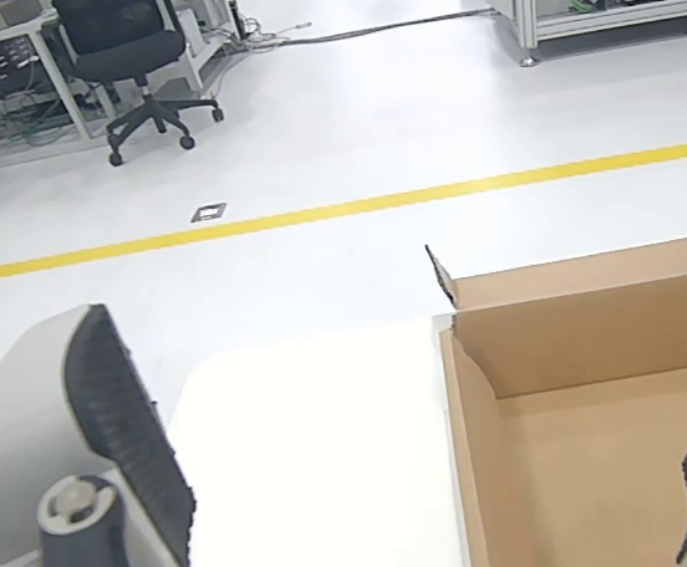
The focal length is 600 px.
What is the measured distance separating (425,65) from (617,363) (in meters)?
3.057

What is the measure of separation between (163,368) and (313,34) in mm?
3021

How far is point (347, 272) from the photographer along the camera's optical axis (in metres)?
1.866

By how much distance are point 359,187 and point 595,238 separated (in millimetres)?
927

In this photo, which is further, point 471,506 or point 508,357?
point 508,357

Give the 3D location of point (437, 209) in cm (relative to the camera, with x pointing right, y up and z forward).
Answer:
(32.1, 25.2, 203.6)

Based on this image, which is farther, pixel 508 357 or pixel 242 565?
pixel 508 357

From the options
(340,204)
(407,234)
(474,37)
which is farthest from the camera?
(474,37)

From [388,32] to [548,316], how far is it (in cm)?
371.6

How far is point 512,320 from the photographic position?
375 mm

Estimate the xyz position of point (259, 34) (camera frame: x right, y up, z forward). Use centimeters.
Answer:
(-55.9, 167.8, 422.7)

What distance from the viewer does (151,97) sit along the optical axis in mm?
3111

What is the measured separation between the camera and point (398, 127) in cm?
264.7

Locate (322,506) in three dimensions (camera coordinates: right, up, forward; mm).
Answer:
(-13, -141, 369)

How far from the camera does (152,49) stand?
288.8cm

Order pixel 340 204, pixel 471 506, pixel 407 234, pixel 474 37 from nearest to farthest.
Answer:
pixel 471 506
pixel 407 234
pixel 340 204
pixel 474 37

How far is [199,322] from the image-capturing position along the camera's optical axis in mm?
1850

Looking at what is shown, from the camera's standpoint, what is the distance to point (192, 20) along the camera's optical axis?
11.813 ft

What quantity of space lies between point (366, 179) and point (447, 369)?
80.77 inches

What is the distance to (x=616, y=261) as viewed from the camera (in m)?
0.594

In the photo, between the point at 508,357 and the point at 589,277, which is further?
the point at 589,277

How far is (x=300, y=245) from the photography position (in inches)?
80.88

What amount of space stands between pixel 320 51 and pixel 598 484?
3.808 meters
